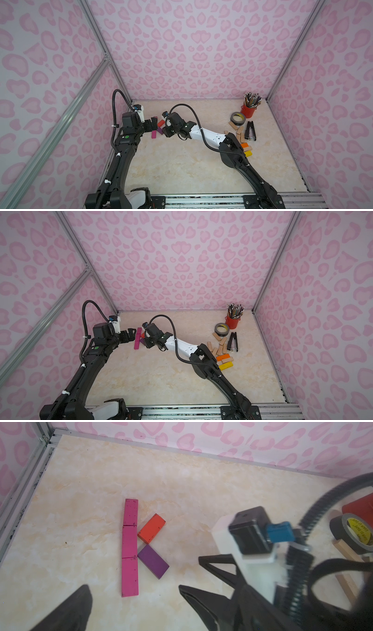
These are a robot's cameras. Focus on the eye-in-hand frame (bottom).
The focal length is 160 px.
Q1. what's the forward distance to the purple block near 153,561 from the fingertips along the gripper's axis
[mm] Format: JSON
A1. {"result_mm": 158}

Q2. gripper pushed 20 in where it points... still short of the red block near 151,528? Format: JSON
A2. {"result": false}

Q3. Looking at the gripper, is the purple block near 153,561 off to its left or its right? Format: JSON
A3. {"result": "left"}

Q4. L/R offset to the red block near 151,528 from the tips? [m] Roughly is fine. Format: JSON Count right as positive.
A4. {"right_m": -0.03}

